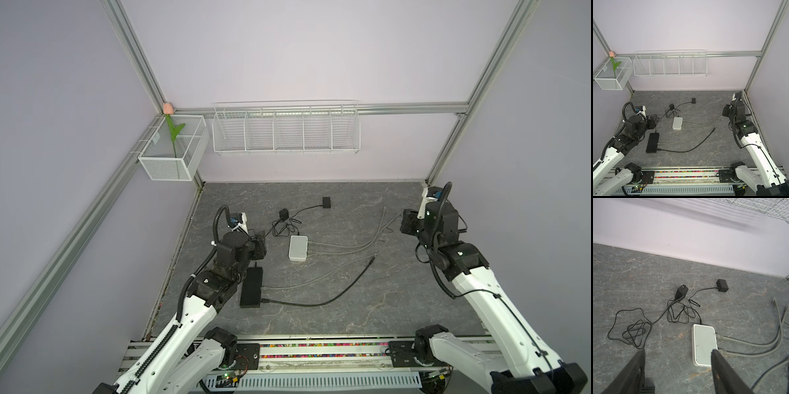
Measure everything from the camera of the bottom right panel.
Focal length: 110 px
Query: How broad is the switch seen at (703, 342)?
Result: ~0.075 metres
